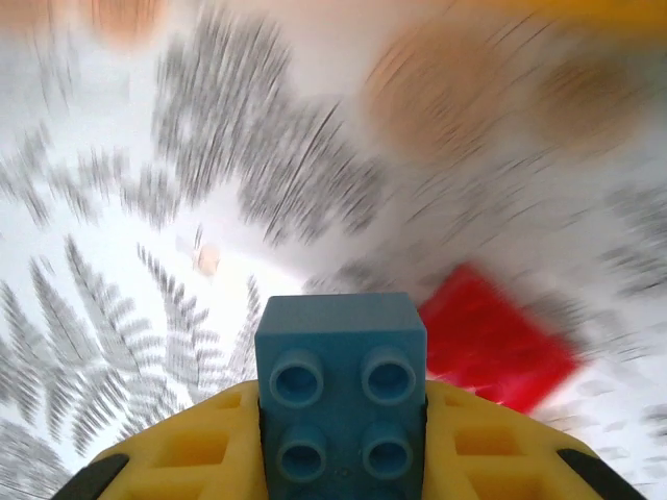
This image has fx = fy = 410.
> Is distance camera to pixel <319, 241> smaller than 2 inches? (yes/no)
no
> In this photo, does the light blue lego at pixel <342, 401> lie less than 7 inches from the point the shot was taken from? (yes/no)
yes
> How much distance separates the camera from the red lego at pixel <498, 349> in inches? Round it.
Depth: 5 inches.
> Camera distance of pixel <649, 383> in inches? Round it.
About 5 inches from the camera.
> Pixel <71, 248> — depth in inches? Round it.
Estimated at 6 inches.
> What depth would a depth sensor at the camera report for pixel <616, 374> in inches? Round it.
Around 5 inches.
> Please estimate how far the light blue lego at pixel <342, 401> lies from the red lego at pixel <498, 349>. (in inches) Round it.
About 3 inches, straight-line.
